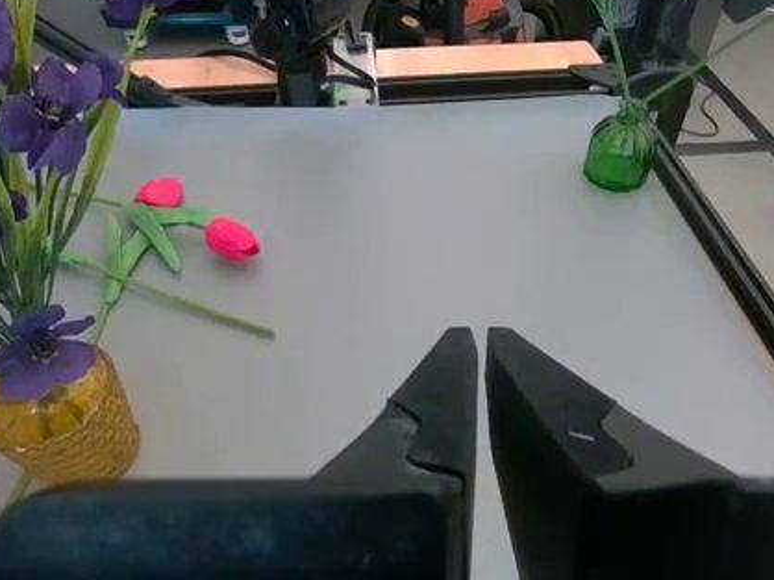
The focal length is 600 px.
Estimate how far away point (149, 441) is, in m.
0.399
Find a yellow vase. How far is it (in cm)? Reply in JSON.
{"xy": [65, 434], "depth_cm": 32.7}
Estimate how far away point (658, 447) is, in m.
0.064
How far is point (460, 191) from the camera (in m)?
0.587
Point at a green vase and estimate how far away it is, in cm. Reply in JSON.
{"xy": [621, 151], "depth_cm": 57.5}
